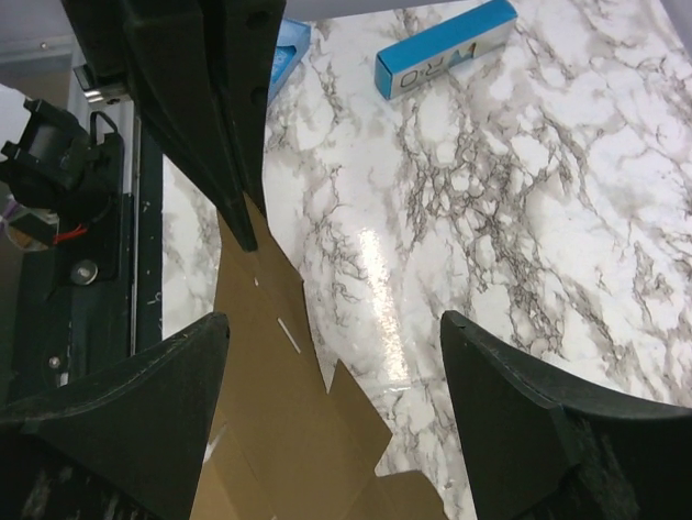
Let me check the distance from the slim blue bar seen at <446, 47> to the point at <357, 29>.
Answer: 150 millimetres
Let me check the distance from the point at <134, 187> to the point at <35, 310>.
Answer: 179 millimetres
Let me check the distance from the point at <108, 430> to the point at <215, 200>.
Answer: 140 millimetres
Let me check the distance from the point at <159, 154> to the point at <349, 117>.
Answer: 249 millimetres
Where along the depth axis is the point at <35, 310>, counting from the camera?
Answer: 481 millimetres
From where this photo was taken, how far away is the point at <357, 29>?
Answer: 609 millimetres
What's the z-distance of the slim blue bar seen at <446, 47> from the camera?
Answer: 527 millimetres
